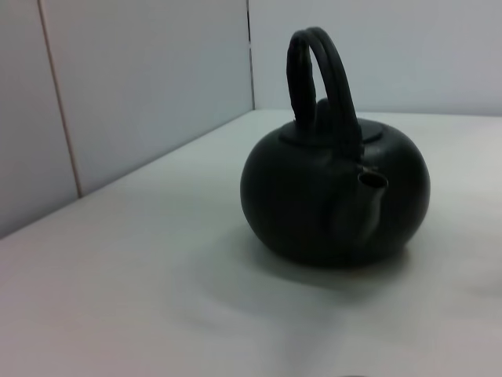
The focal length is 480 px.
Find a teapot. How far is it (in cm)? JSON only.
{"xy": [337, 197], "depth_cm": 28.8}
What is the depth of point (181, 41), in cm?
62.2
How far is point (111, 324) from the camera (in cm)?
29.8
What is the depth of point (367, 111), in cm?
75.0
